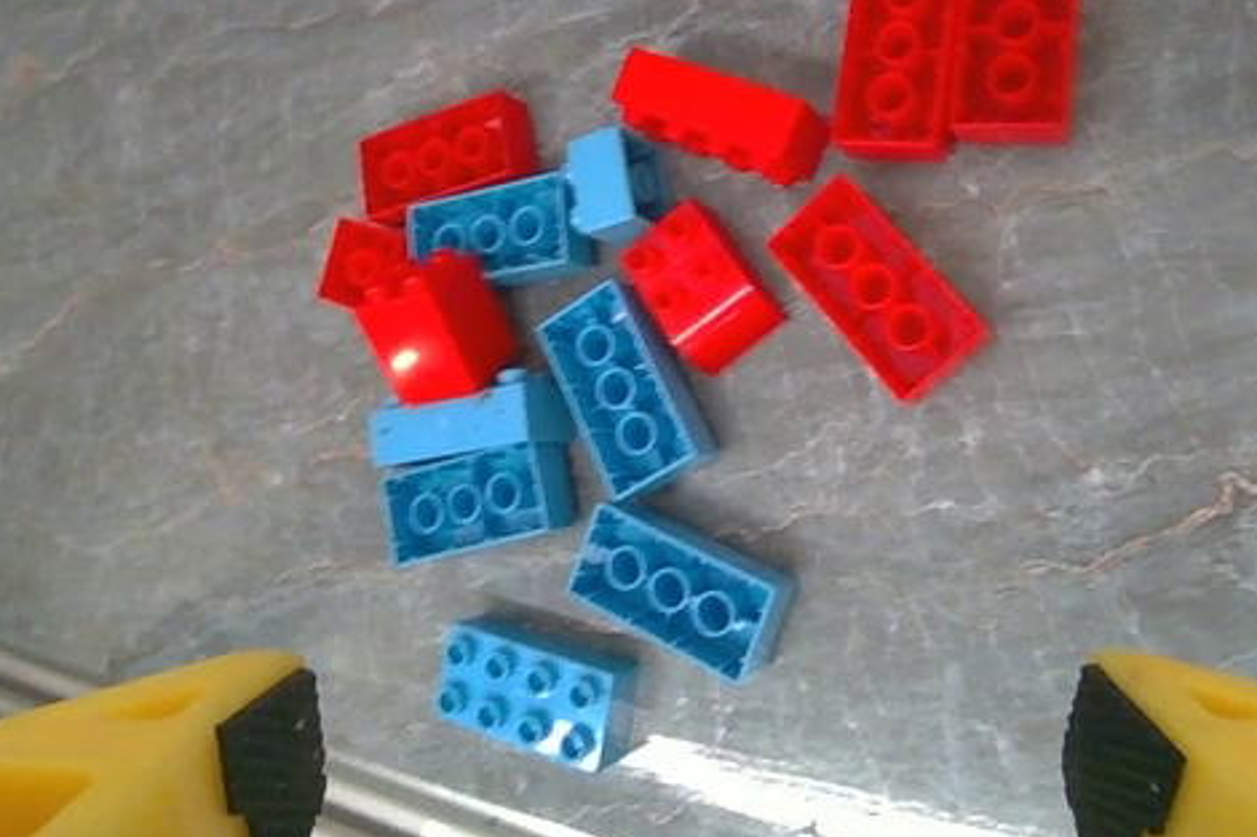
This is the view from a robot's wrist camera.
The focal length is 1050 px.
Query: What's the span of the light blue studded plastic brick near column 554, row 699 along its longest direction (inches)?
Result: 2.7 in.
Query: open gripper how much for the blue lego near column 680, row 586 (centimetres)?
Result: 3.5 cm.
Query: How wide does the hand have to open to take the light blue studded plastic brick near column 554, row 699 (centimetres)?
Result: 3.5 cm.
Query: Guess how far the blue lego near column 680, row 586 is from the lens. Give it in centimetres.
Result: 32.5 cm.
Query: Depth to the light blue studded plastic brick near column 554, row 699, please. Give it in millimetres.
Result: 333 mm.
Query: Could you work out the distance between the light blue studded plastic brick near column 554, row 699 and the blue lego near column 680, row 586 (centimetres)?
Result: 5.6 cm.
